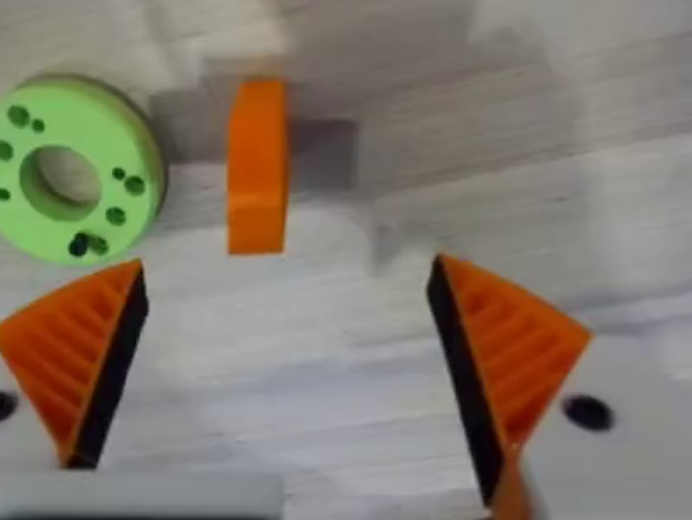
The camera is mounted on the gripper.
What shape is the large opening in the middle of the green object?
Round
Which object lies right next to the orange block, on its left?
The green ring-shaped piece
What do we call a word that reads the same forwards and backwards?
A palindrome
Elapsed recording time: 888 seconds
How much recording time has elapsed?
The elapsed recording time is 888 seconds.
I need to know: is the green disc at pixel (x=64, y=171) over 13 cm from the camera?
Yep
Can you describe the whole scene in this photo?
A robot gripper with two orange and black fingers is open above a pale, wood-grain surface. Ahead of it lie a light green ring with several small holes and an upright-looking orange block. Soft shadows fall across the surface.
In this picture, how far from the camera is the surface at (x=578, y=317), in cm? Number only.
35.0
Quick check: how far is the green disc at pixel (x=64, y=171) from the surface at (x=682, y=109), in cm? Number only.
28.5
